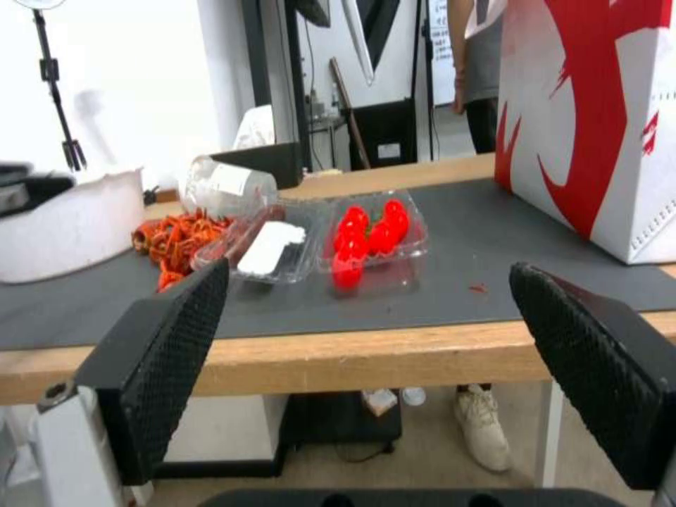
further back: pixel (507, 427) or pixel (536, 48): Pixel (507, 427).
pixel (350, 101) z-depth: 263.9 centimetres.
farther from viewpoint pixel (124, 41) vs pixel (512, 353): Pixel (124, 41).
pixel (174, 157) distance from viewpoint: 91.7 centimetres.
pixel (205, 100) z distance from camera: 86.5 centimetres.
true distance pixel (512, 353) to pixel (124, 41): 101.0 centimetres.
